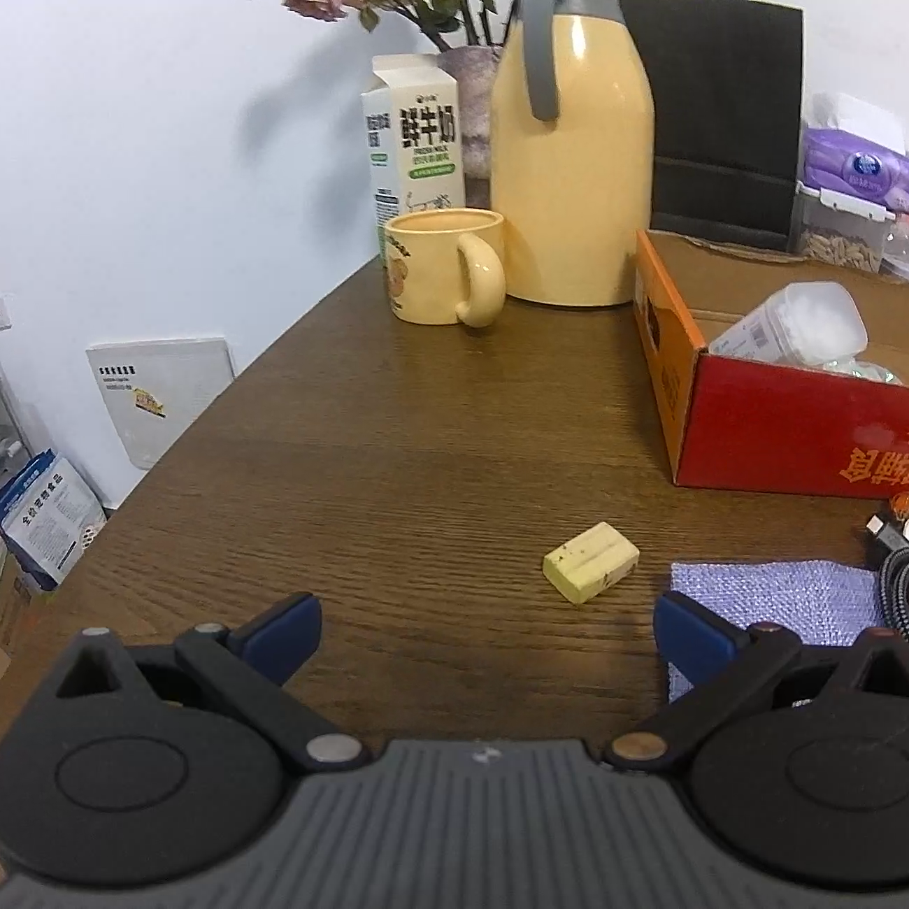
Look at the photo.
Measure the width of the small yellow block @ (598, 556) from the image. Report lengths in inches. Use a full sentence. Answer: The width across the small yellow block @ (598, 556) works out to 0.9 in.
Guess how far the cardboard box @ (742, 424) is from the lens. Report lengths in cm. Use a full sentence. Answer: The camera is separated from the cardboard box @ (742, 424) by 20.4 cm.
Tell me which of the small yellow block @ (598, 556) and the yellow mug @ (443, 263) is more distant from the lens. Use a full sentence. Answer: Between the small yellow block @ (598, 556) and the yellow mug @ (443, 263), the one lying at greater depth is the yellow mug.
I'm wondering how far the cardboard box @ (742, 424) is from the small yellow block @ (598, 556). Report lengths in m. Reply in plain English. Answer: Straight-line distance, the small yellow block @ (598, 556) to the cardboard box @ (742, 424): 0.086 m.
